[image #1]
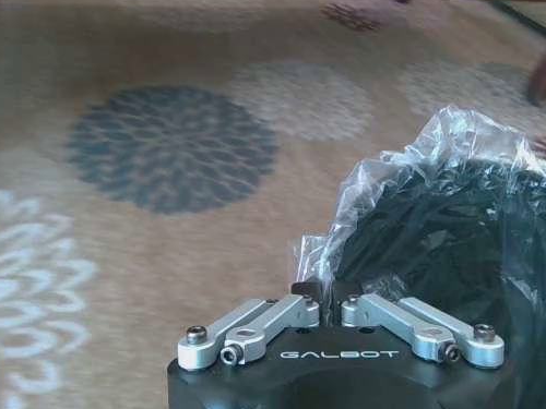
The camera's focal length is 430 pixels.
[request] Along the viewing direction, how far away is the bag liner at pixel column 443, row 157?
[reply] About 24 cm
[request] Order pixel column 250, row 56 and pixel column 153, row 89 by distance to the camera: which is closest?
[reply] Pixel column 153, row 89
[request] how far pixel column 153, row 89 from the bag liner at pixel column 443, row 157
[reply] About 78 cm
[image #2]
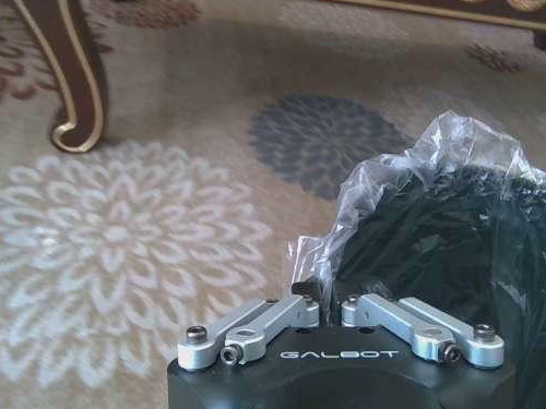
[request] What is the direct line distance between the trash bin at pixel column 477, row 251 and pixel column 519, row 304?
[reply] About 4 cm
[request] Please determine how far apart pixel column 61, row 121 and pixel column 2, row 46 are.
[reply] About 39 cm
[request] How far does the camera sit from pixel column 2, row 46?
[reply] About 95 cm
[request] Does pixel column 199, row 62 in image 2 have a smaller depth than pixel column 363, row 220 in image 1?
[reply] No
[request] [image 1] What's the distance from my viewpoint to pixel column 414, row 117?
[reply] About 101 cm
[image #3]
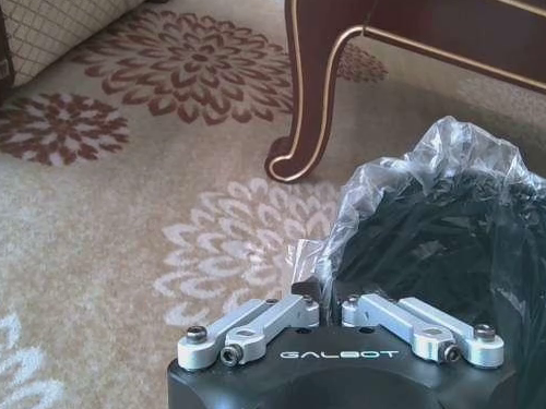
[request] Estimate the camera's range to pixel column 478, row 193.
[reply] About 25 cm
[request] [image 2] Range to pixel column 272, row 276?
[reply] About 63 cm
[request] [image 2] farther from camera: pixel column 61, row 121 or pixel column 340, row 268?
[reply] Pixel column 61, row 121
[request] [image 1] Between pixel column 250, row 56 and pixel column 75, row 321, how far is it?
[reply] About 76 cm
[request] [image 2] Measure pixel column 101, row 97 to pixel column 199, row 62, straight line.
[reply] About 40 cm
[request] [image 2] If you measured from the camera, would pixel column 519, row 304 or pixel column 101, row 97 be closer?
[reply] Pixel column 519, row 304
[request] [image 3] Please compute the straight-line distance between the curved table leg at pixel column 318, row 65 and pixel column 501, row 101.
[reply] About 99 cm
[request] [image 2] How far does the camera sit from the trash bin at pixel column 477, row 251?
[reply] About 25 cm
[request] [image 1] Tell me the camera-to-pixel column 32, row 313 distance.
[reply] About 54 cm
